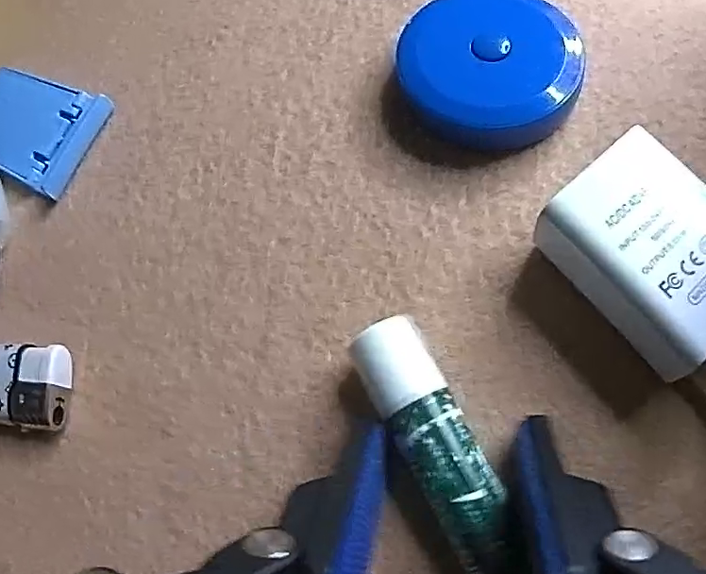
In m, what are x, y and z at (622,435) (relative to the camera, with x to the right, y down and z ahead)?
(0.059, 0.034, 0.117)

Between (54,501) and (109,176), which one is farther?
(109,176)

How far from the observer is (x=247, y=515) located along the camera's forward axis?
12.9 centimetres

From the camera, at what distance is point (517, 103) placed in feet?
0.430

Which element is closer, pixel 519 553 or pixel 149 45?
pixel 519 553

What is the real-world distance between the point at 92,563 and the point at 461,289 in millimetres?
122

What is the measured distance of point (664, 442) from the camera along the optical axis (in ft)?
0.373

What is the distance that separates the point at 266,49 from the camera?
0.550 ft

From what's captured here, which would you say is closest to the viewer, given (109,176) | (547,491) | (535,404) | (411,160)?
(547,491)

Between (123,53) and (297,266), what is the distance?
0.359ft

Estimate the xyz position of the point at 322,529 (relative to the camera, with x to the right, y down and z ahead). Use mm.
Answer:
(-6, 39, 89)

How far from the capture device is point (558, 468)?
9.5 centimetres

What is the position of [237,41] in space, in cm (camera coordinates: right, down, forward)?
(-3.9, -7.7, 17.2)

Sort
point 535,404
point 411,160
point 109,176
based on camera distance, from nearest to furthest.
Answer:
1. point 535,404
2. point 411,160
3. point 109,176

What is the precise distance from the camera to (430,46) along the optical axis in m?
0.141

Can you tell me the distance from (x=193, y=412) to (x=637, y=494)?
107 millimetres

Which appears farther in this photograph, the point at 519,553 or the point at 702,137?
the point at 702,137

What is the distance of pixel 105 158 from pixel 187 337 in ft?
0.223

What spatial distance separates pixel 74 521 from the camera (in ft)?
0.453

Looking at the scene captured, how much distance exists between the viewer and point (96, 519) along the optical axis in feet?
0.449

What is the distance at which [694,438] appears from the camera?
11.2 centimetres

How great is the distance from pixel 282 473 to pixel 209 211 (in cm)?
7.1

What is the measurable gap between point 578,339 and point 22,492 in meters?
0.158
